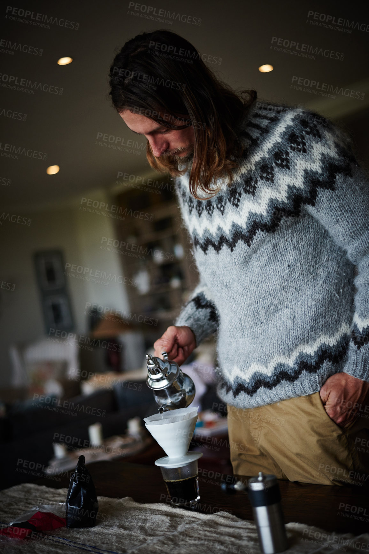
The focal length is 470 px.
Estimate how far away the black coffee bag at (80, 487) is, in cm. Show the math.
Edge pixels: (82, 455), (82, 527)
Real span ≈ 13.7 cm
Span in the image = 527 - 455 = 72 px
Depth = focal length × real span / span in the image = 470 × 13.7 / 72 = 89.4 cm
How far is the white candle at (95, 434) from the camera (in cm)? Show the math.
Edge pixels: (95, 423), (96, 446)
Real span ≈ 12.7 cm
Span in the image = √((96 - 95)² + (446 - 423)²) = 23 px
Depth = focal length × real span / span in the image = 470 × 12.7 / 23 = 259.5 cm
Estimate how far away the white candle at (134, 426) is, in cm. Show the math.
Edge pixels: (136, 416), (136, 436)
Real span ≈ 11.2 cm
Span in the image = 436 - 416 = 20 px
Depth = focal length × real span / span in the image = 470 × 11.2 / 20 = 263.2 cm
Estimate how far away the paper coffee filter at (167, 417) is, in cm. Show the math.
Edge pixels: (144, 419), (197, 412)
Real span ≈ 10.3 cm
Span in the image = √((197 - 144)² + (419 - 412)²) = 53 px
Depth = focal length × real span / span in the image = 470 × 10.3 / 53 = 91.3 cm
